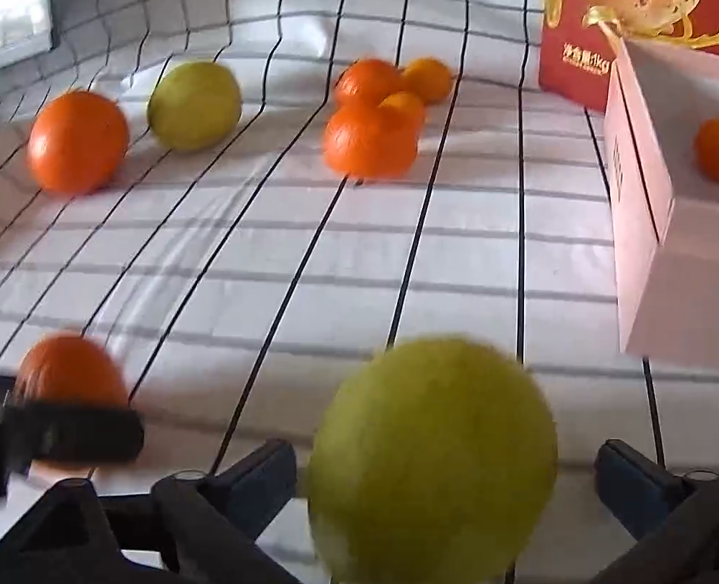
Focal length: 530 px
How far away from the viewer does the point at (464, 60) sit (cm)? A rough figure will do.
37
How much extra depth does the point at (332, 286) have over the point at (452, 470) (cm)? A rough figure will do.
14
In this image, which is closer: the point at (553, 343) or the point at (684, 22)?
point at (553, 343)
how far away is the point at (362, 467) from the camera in this shot
Use cm. A rough figure will do.
9
